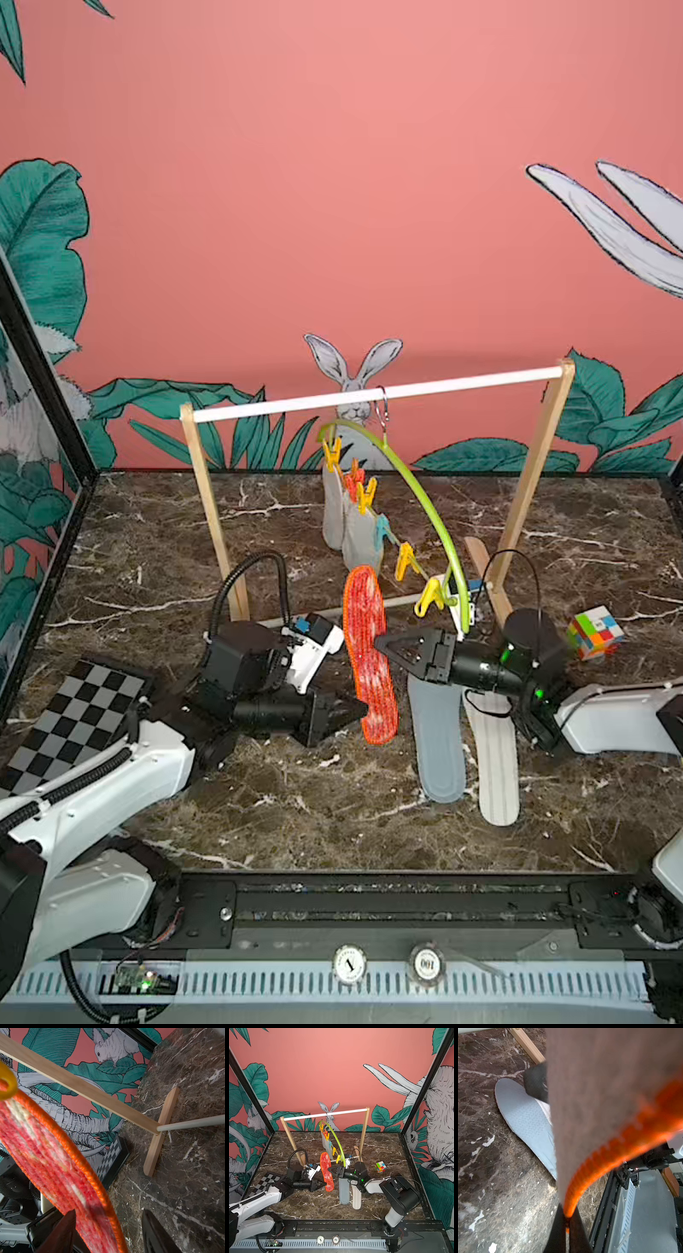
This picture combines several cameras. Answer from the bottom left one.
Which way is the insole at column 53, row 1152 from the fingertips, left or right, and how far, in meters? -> left 0.040 meters
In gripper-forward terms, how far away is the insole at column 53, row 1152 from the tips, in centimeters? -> 1.7 centimeters
